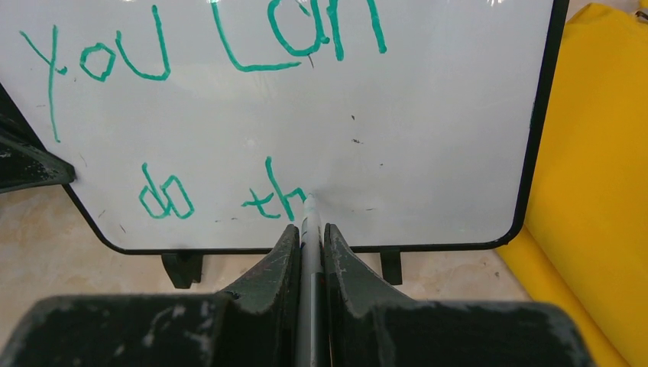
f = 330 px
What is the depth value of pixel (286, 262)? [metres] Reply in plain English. The camera is separated from pixel (286, 262) by 0.096 meters.
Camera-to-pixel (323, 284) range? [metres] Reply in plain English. From the lens, pixel (323, 284) is about 0.104 meters away.
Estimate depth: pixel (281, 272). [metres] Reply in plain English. The image puts pixel (281, 272) at a depth of 0.089 meters.
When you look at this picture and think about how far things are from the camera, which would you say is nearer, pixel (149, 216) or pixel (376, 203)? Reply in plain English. Comparing pixel (149, 216) and pixel (376, 203), the smaller distance from the camera belongs to pixel (376, 203).
